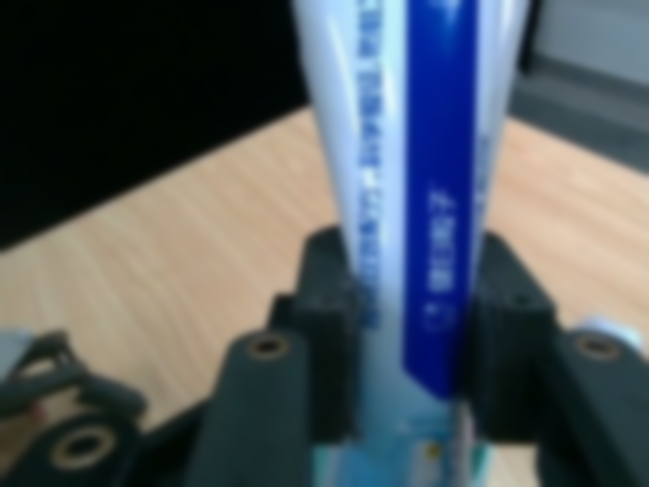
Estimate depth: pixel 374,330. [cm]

About 8.2 cm

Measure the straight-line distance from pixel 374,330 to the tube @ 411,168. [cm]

About 2.7 cm

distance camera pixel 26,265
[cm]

About 46.8 cm

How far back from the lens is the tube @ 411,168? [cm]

About 7.4 cm

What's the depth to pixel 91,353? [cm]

About 37.8 cm

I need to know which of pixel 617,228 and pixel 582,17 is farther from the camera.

Pixel 582,17

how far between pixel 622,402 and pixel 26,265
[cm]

About 50.9 cm

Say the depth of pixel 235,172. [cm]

About 51.6 cm

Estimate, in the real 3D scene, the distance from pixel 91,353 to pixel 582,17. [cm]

About 163.0 cm

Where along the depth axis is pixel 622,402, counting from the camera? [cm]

About 5.7 cm

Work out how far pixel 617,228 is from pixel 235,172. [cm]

About 35.2 cm

